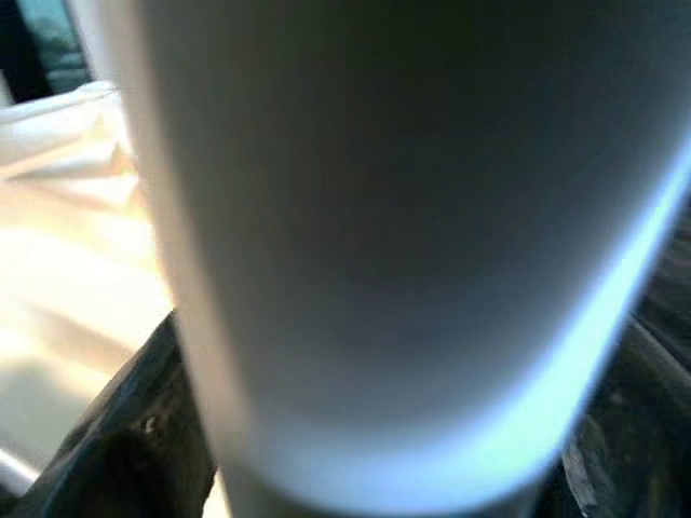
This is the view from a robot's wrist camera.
Query: Tell me if the spot at pixel (646, 364) is beyond 4 inches from the camera. Yes or no?
Result: no
Query: What's the straight distance from the spot at pixel (153, 432) over to the spot at pixel (646, 364)? Roughly is fine.
Result: about 3 inches
